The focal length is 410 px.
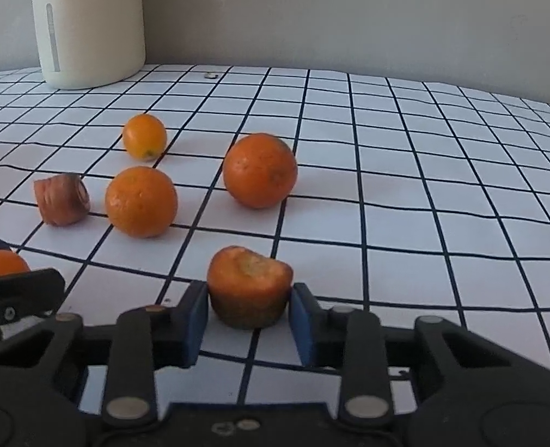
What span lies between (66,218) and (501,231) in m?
0.264

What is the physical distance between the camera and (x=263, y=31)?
0.459 m

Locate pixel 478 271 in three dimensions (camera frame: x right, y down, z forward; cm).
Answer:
(11.1, 2.8, 20.1)

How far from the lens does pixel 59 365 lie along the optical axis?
0.067 m

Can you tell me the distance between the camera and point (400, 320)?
0.578 ft

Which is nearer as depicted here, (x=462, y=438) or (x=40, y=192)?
(x=462, y=438)

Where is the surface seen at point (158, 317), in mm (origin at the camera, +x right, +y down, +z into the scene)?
(-30, 24, 100)

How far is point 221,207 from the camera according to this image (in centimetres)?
24.2

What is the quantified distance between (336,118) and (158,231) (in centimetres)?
20.9

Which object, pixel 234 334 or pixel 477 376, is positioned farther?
pixel 234 334

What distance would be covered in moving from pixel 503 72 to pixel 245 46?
1.115ft

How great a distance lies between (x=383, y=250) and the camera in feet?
0.703

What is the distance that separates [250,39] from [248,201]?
0.322 m

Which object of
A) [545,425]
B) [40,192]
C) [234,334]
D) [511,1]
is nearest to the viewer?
[545,425]

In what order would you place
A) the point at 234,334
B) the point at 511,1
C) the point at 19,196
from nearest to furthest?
the point at 234,334, the point at 19,196, the point at 511,1

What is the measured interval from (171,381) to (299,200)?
14.0 centimetres

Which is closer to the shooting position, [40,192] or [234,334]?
[234,334]

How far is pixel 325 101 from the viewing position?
1.258ft

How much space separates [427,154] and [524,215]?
9.5 cm

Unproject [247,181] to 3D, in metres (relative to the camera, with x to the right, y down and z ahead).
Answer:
(-0.015, -0.023, 0.220)

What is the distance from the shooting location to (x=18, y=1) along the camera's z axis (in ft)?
1.481

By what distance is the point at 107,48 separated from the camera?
0.390 m

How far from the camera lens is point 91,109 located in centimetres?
36.1
